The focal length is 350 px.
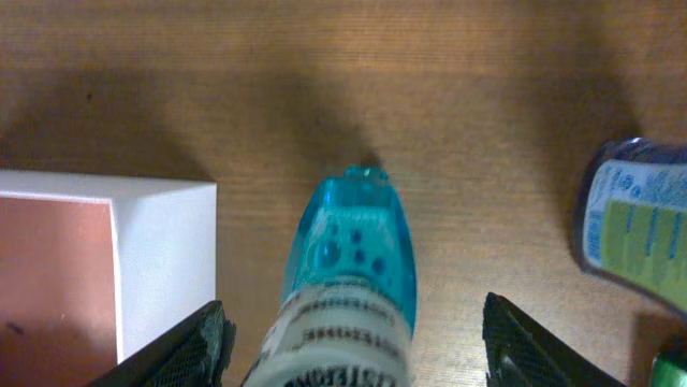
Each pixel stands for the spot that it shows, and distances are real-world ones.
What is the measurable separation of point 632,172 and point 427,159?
0.100 m

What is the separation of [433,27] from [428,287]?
161 mm

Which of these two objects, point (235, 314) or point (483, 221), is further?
point (235, 314)

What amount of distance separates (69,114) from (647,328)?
1.322ft

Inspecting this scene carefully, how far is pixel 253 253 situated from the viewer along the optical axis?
9.27 inches

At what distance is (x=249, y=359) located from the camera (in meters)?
0.244

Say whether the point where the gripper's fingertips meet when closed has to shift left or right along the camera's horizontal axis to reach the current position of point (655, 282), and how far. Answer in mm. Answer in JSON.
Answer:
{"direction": "right", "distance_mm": 134}

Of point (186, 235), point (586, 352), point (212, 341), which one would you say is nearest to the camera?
point (212, 341)

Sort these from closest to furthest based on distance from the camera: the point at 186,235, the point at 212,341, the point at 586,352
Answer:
the point at 212,341 → the point at 186,235 → the point at 586,352

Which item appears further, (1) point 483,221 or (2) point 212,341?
(1) point 483,221

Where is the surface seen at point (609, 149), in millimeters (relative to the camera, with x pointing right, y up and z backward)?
(153, 24, -196)

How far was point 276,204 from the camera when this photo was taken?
0.230 metres

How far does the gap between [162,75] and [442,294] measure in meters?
0.233

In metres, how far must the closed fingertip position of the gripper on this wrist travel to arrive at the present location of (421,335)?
0.156

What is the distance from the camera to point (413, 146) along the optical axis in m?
0.216

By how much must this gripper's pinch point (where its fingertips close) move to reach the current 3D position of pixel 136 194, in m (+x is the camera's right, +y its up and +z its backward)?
(-0.096, 0.034, -0.069)

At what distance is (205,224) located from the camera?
8.68 inches

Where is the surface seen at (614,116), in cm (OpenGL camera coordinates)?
(16.1, 4.4, -20.2)

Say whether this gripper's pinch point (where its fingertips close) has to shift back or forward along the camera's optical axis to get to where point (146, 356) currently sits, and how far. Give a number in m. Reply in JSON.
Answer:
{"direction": "back", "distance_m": 0.030}

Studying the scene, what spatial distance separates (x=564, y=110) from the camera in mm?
205

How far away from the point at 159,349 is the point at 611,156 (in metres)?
0.224

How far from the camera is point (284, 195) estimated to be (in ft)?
0.751

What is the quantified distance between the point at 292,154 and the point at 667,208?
188mm

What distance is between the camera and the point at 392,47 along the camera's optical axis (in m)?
0.212

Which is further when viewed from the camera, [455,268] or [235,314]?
[235,314]

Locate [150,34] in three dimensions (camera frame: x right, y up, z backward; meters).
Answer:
(-0.125, 0.104, -0.228)

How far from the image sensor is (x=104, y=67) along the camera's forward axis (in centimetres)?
23.4
